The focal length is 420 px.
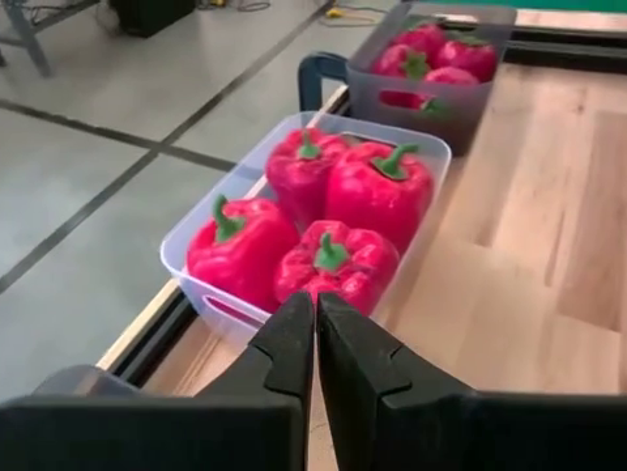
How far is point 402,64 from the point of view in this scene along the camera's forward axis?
447mm

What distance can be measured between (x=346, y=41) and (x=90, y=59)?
184.2 centimetres

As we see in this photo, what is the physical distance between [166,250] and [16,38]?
141.69 inches

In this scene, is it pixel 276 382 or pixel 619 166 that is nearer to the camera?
pixel 276 382

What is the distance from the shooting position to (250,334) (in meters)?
0.267

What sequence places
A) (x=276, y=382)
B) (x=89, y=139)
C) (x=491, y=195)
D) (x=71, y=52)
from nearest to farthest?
(x=276, y=382), (x=491, y=195), (x=89, y=139), (x=71, y=52)

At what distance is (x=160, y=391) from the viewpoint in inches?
10.97

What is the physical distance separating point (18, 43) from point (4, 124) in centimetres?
85.7

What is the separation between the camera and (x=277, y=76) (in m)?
2.540

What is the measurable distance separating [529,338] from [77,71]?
3356 millimetres

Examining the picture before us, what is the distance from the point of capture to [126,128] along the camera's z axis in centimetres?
224.2

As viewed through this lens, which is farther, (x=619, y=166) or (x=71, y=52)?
(x=71, y=52)

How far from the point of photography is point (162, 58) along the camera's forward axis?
2864mm

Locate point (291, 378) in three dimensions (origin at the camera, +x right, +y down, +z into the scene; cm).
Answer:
(-0.3, 2.1, 6.2)

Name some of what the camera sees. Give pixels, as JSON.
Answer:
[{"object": "clear basket", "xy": [260, 160]}, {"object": "dark grey basket", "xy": [431, 66]}]

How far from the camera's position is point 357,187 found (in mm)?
291

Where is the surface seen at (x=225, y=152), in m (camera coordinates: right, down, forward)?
(-0.426, -0.397, 2.004)

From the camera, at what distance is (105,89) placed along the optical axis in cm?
260.0
